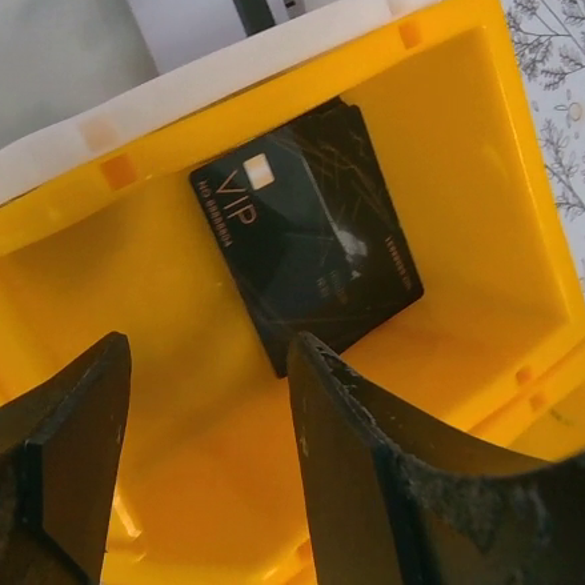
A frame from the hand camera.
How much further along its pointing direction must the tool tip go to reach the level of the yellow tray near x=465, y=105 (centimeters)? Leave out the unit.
7.5
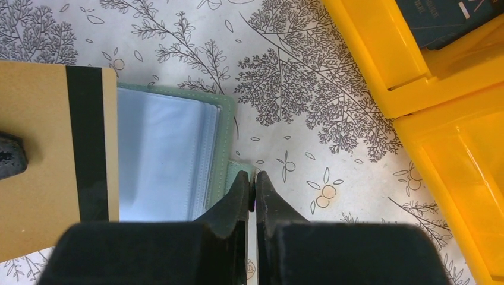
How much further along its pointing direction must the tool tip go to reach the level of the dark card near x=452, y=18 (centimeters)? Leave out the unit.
8.1
